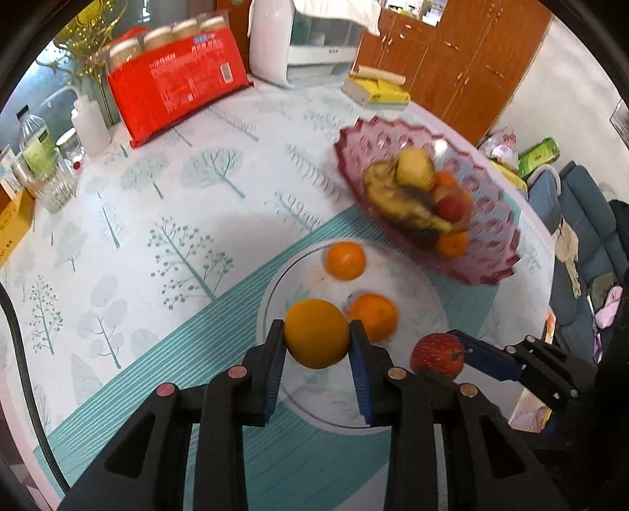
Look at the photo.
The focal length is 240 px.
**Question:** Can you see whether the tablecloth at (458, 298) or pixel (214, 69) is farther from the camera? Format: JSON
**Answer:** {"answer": "pixel (214, 69)"}

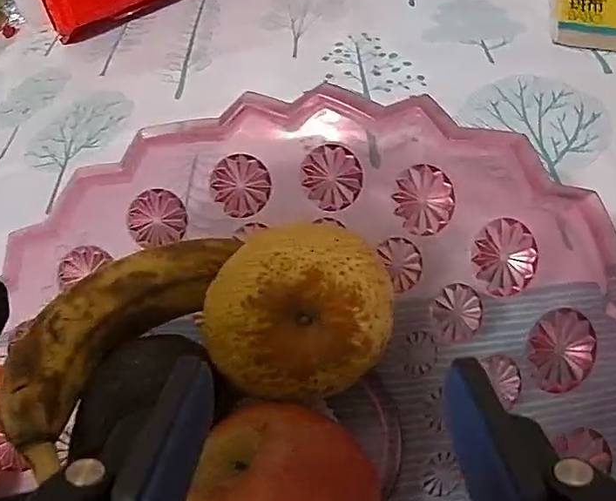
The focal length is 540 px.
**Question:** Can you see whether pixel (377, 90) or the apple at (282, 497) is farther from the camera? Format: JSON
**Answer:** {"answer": "pixel (377, 90)"}

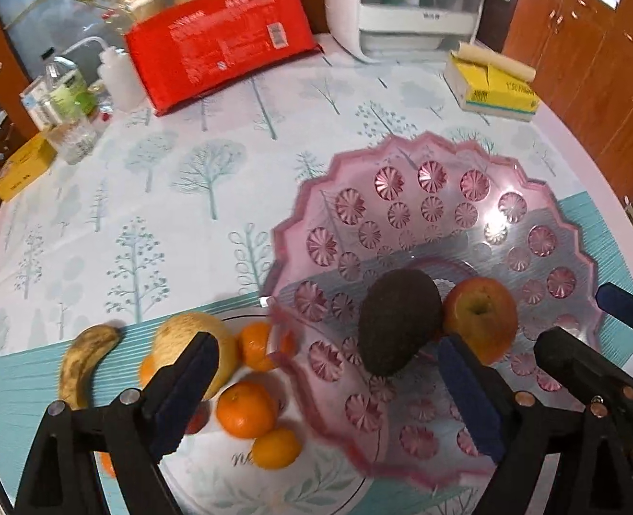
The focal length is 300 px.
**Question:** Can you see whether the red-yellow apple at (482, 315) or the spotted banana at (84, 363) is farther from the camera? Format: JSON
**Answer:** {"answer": "spotted banana"}

